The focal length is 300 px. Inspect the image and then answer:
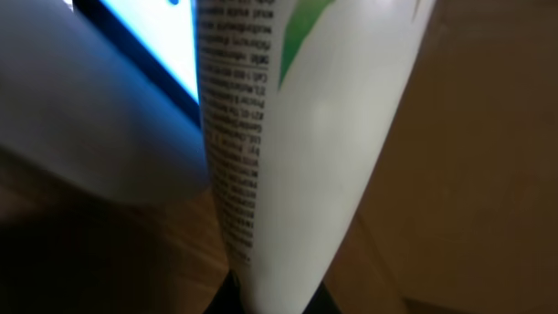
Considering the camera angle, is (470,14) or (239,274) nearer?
(239,274)

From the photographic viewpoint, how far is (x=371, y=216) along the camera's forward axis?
427mm

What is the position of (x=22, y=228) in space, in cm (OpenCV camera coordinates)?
(-9.4, 2.6, 10.8)

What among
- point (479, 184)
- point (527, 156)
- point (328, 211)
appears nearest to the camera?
point (328, 211)

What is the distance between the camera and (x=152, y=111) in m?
0.146

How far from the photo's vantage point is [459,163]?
300mm

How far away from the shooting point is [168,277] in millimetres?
158

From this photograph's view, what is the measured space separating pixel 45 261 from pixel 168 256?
0.057 metres

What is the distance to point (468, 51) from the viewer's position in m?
0.213

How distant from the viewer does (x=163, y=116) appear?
152mm

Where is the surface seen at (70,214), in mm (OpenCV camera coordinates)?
(-86, 24, 121)

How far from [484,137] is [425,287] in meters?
0.386

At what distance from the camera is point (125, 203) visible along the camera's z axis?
140mm

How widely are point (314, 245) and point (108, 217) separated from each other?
0.362ft

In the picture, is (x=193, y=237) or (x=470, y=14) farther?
(x=470, y=14)

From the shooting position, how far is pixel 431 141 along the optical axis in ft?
0.951

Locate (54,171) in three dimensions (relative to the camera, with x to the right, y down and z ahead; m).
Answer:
(-0.089, 0.006, 0.117)

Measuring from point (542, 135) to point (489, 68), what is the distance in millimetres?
84

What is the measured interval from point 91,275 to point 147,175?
0.049 metres

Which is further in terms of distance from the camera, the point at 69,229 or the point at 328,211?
the point at 69,229

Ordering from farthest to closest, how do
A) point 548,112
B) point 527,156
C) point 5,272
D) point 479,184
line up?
point 479,184
point 527,156
point 548,112
point 5,272

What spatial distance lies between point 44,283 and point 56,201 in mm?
31

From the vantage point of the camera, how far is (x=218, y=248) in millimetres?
189
